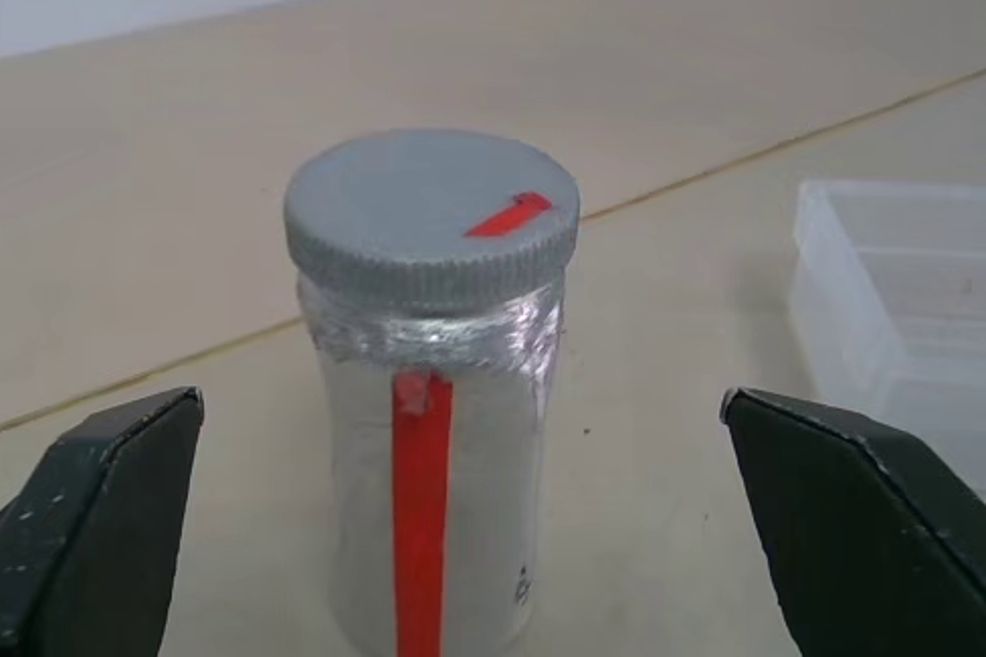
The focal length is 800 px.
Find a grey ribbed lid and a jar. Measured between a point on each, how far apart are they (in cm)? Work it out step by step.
Grey ribbed lid: at (386, 213), depth ≈ 13.2 cm
Jar: at (433, 239), depth ≈ 12.6 cm
Offset across the image ≈ 0.9 cm
Depth offset = 13.2 - 12.6 = 0.6 cm
Straight-line distance = √(offset across the image² + depth offset²) = √(0.9² + 0.6²) = 1.1 cm
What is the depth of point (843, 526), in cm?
7.7
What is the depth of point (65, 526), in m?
0.066
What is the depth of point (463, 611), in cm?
17.0
